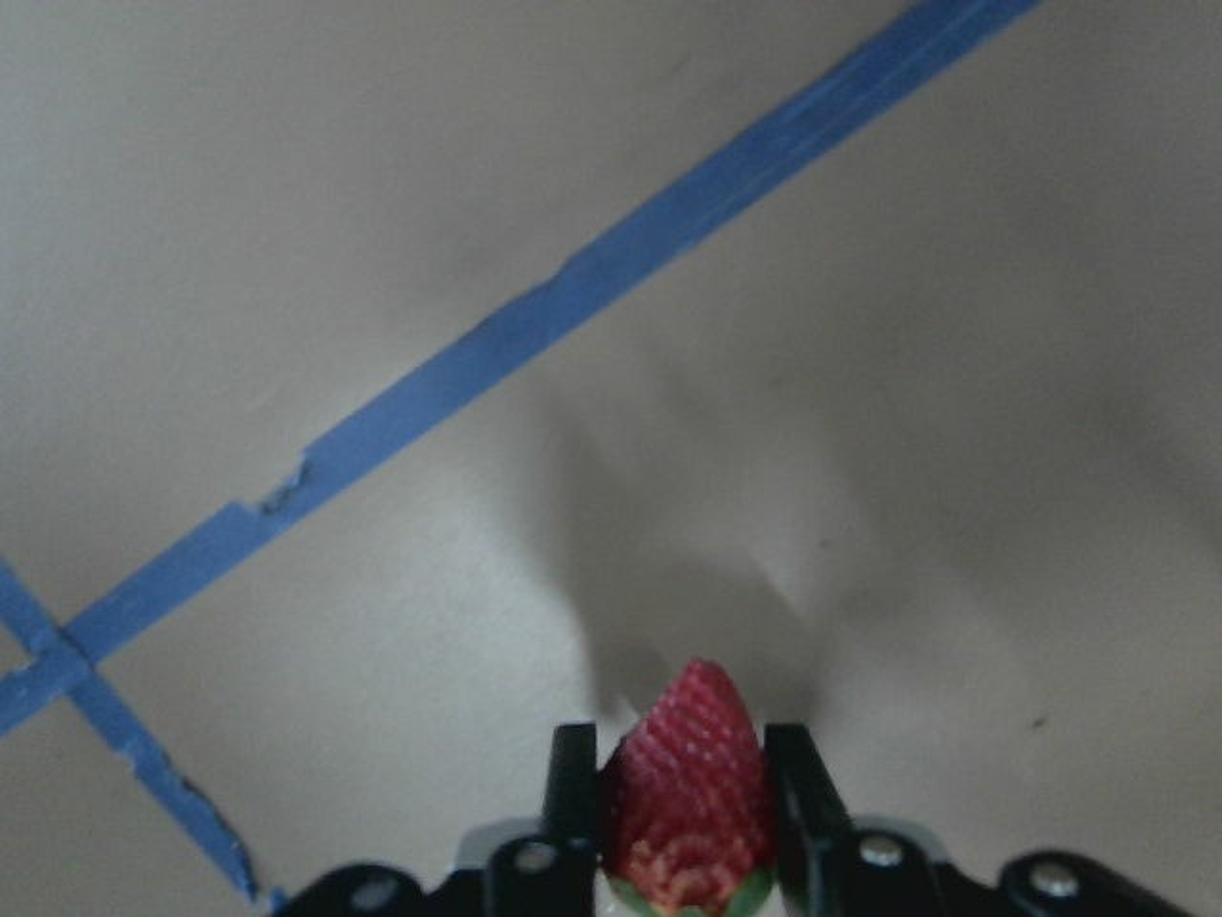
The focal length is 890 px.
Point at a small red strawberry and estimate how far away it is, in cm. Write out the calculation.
Pixel: (684, 778)
Edges: (601, 792), (767, 786)
Span in the image = √((767 − 601)² + (792 − 786)²) = 166 px
True span ≈ 2.5 cm
Distance from the camera = focal length × true span ÷ span in the image = 890 × 2.5 ÷ 166 = 13.4 cm
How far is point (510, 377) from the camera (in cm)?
15.0
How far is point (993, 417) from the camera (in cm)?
14.3
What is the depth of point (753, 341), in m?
0.144
